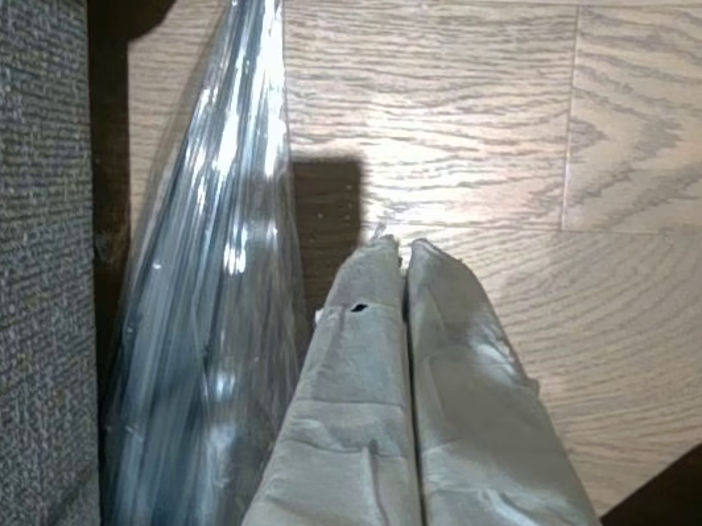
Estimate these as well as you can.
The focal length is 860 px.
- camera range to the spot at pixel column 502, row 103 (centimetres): 52.7
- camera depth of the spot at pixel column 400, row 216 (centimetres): 53.6
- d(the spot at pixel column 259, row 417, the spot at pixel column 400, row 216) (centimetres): 15.2
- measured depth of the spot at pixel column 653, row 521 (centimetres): 56.1
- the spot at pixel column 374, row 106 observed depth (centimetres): 52.7
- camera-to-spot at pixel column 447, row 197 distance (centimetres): 53.4
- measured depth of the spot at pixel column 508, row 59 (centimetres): 52.4
